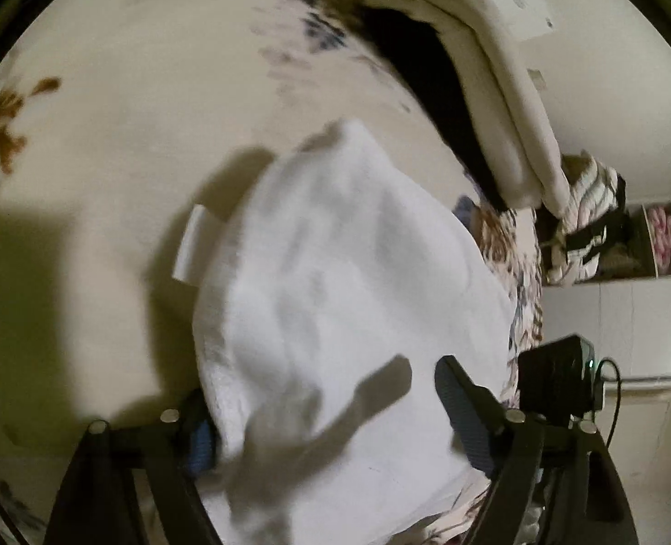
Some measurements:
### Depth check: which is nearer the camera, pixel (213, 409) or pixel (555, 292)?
Pixel (213, 409)

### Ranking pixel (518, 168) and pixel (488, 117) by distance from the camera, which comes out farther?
Pixel (518, 168)

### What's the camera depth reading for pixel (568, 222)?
1175mm

